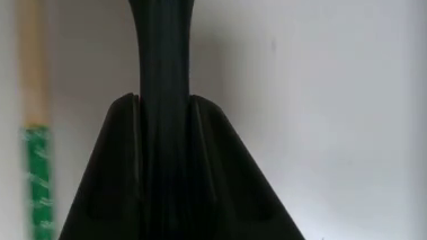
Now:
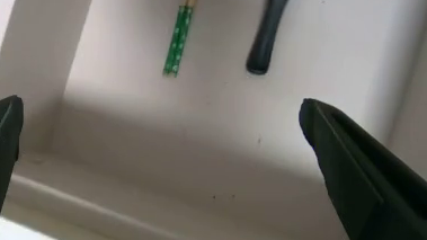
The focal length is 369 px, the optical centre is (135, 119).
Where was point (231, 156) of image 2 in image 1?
out of view
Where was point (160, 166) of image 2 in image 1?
out of view
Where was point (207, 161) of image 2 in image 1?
out of view
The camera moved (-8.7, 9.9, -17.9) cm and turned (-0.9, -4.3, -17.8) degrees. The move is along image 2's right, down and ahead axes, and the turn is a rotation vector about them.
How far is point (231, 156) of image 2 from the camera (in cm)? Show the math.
Same point in image 1: out of view, so can't triangulate
Estimated depth ≈ 37.8 cm
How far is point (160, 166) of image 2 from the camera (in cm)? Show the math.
Same point in image 1: out of view, so can't triangulate
Estimated depth ≈ 39.0 cm
